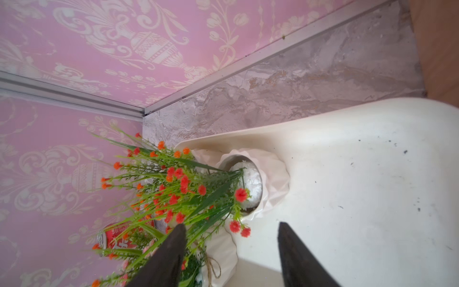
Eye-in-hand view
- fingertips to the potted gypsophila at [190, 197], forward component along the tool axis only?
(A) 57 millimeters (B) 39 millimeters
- A
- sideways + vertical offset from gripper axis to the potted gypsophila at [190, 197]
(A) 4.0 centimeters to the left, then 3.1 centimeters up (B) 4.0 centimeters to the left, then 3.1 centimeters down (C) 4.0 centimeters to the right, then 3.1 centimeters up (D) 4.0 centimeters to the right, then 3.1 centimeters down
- B
